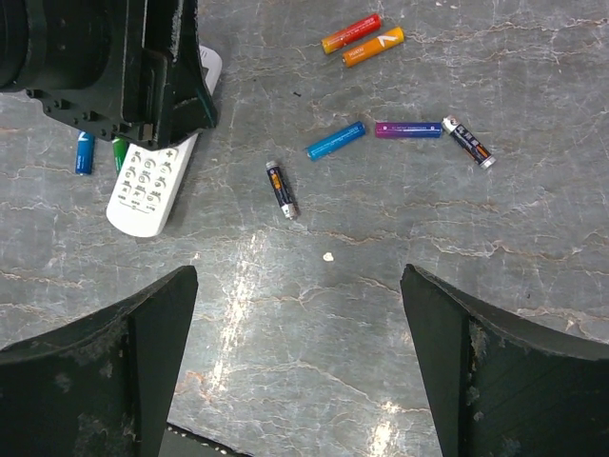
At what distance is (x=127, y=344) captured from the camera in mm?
91

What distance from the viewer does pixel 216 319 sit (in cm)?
27.1

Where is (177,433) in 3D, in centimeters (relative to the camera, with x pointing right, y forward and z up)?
(-9.2, 27.0, -15.0)

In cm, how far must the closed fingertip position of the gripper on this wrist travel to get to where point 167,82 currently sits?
11.9

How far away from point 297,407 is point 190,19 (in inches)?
9.71

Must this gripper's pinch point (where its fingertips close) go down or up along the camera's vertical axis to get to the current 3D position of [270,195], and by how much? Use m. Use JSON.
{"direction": "up", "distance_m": 0.042}

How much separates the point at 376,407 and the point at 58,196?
11.56 inches

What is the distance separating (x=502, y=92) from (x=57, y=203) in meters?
0.35

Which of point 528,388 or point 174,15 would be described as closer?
point 528,388

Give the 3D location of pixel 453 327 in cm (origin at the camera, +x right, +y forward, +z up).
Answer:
(4.1, 10.1, -2.7)

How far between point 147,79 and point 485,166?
206 mm

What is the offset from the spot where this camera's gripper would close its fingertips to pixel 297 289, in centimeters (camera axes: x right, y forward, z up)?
(-0.2, 11.2, -2.4)

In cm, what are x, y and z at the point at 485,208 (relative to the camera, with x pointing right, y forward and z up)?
(12.0, 24.3, 1.3)

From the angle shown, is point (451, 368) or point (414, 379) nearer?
point (451, 368)

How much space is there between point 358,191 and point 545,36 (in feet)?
0.53

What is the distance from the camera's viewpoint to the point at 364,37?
10.42 inches

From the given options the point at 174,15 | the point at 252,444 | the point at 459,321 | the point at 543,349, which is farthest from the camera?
the point at 252,444

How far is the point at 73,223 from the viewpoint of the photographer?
29.8 cm

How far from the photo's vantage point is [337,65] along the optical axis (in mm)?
268

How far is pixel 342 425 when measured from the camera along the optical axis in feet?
0.82

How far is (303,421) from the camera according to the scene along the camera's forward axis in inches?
10.03

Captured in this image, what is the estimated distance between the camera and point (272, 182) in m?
0.26

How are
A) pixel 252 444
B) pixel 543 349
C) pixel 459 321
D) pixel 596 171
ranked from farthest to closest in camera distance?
1. pixel 252 444
2. pixel 596 171
3. pixel 459 321
4. pixel 543 349

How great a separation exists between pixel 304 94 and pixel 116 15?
0.449ft

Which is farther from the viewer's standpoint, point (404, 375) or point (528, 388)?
point (404, 375)

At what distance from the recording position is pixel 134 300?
10.8cm

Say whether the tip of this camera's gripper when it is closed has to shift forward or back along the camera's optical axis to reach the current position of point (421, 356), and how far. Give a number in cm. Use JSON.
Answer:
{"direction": "back", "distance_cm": 2.1}
